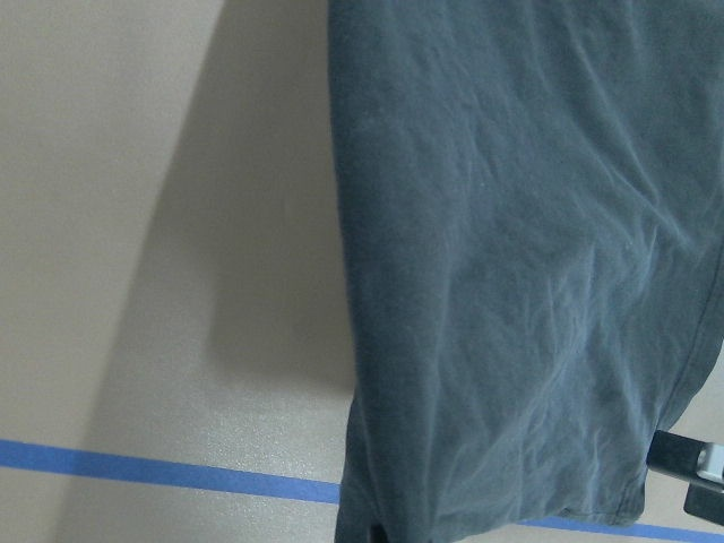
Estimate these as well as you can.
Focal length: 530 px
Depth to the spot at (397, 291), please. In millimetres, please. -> 187
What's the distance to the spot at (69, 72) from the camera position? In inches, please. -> 7.1
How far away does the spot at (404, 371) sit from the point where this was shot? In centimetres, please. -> 16.5
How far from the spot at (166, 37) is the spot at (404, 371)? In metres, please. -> 0.146
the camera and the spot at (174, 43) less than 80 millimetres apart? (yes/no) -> no
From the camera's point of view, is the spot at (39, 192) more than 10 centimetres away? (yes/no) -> yes
